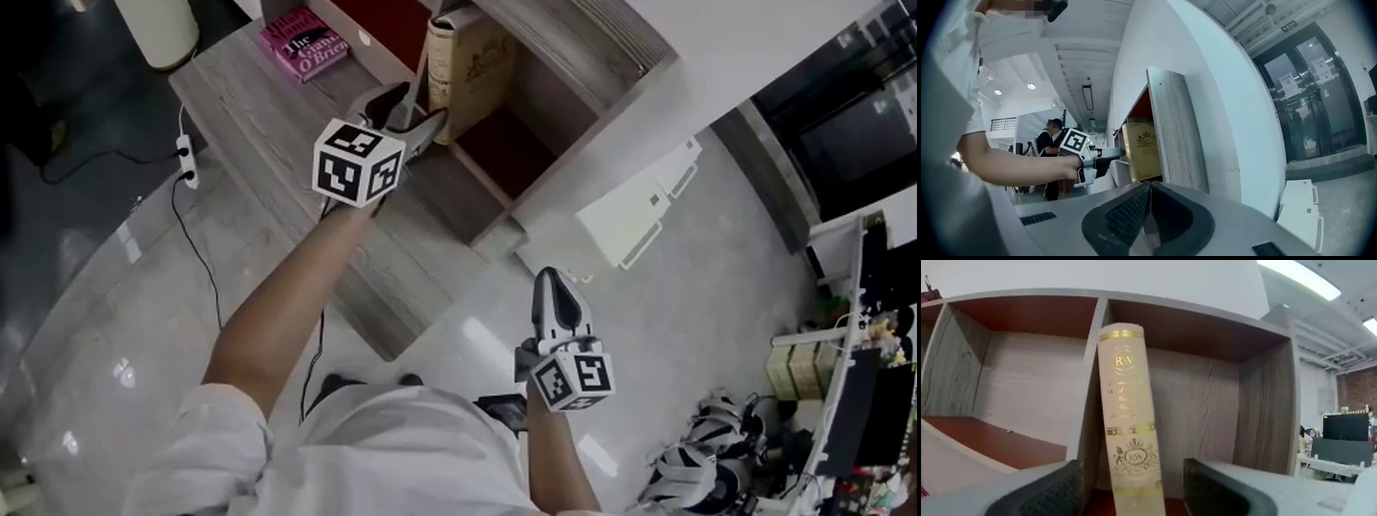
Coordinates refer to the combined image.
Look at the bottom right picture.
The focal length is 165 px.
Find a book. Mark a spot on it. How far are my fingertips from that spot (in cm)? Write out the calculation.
Where the fingertips would meet: pixel (1147, 457), depth ≈ 11.0 cm
Book: pixel (1130, 433), depth ≈ 12.5 cm
Ahead = object depth - fingertip depth = 12.5 - 11.0 = 1.5 cm
Right of the fingertips ≈ -1.3 cm
Down from the fingertips ≈ -1.2 cm
Total distance = sqrt(ahead^2 + right^2 + down^2) = sqrt(1.5^2 + (-1.3)^2 + (-1.2)^2) = 2.3 cm
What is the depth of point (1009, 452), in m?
0.182
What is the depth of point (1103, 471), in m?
0.258
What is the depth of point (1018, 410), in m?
0.279
